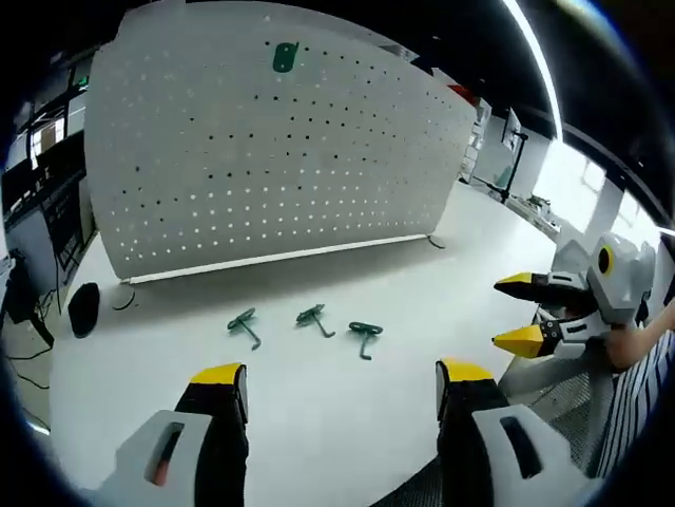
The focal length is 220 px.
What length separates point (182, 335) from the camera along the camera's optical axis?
21.9cm

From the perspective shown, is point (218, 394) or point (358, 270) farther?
point (358, 270)

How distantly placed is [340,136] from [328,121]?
0.030 m

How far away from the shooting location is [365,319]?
0.307 meters

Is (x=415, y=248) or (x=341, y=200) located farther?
(x=415, y=248)

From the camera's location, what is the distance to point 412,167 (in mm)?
393

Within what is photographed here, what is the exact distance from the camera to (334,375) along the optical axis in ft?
0.756

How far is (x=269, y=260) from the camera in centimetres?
37.0

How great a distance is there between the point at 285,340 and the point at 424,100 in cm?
44.4

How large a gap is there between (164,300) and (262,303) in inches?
6.09

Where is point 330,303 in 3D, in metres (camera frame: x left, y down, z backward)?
(0.013, 0.063, -0.320)

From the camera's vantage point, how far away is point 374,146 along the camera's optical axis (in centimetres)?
32.7

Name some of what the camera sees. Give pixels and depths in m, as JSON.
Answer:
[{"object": "tabletop", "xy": [422, 285], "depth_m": 0.395}]

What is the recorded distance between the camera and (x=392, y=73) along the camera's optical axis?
25.0 centimetres

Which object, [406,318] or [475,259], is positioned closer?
[406,318]

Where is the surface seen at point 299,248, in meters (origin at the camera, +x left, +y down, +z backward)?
(0.070, -0.020, -0.386)

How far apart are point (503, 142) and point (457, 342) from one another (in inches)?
77.50

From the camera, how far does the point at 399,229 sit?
19.30 inches
